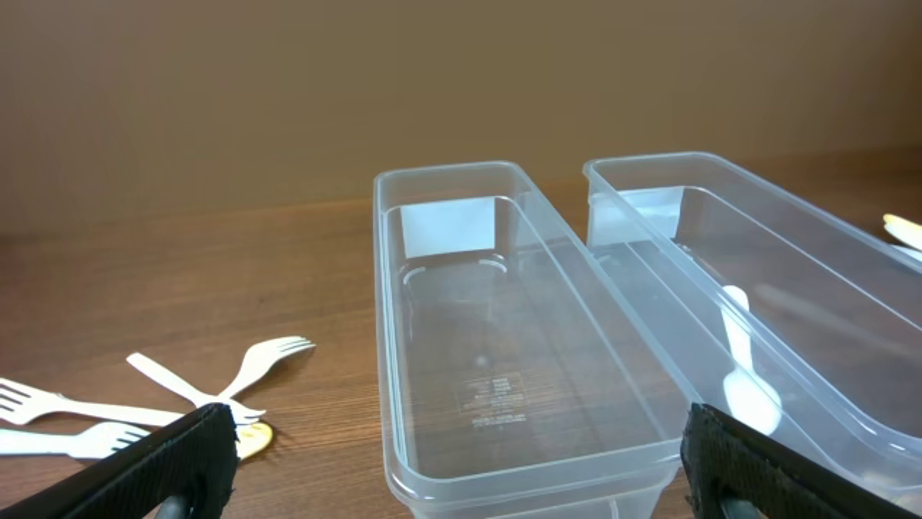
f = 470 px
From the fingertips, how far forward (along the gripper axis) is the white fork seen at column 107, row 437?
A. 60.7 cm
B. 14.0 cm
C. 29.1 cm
B. 14.0 cm
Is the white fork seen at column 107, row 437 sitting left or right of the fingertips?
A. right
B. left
B. left
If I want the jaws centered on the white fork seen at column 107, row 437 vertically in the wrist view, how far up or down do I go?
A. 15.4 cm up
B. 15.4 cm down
B. 15.4 cm down
